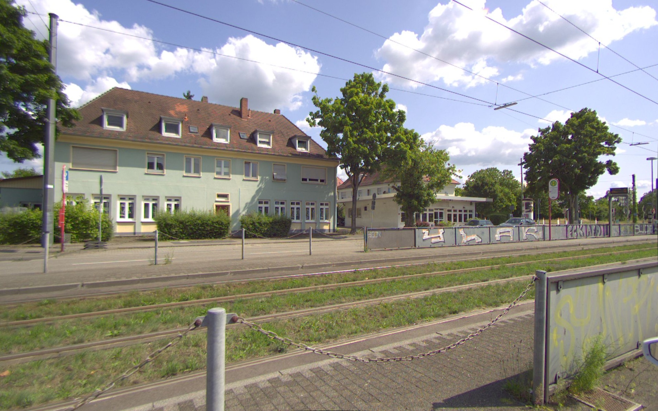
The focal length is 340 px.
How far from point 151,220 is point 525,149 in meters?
42.6

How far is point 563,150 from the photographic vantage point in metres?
37.4

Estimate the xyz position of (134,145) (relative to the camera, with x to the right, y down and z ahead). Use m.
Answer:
(-13.28, -4.05, 22.73)

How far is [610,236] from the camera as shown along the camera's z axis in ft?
71.4

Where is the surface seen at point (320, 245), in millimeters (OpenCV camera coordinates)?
(-598, 1935, 18155)

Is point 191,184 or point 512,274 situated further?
point 191,184

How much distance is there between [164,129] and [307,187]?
1167 centimetres

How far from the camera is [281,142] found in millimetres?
29406

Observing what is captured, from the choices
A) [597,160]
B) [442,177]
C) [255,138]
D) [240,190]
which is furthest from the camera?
[597,160]

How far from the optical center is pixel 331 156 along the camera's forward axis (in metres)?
29.9

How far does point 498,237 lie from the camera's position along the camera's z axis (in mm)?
17495

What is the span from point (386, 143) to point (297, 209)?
360 inches

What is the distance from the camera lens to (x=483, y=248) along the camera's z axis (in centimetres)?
1385

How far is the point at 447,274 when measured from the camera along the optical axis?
28.1 ft

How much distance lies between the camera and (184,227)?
68.3 ft

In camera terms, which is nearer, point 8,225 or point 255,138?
point 8,225

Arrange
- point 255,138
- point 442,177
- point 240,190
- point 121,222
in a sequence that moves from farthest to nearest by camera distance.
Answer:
1. point 442,177
2. point 255,138
3. point 240,190
4. point 121,222

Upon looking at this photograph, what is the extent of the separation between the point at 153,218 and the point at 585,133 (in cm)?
4465

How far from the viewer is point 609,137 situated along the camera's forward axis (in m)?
38.5

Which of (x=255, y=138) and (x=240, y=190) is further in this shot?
(x=255, y=138)

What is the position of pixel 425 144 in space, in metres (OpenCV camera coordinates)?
(8.93, -5.85, 32.07)

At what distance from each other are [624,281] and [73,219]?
22363 millimetres

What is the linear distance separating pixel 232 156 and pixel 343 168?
8.67 metres
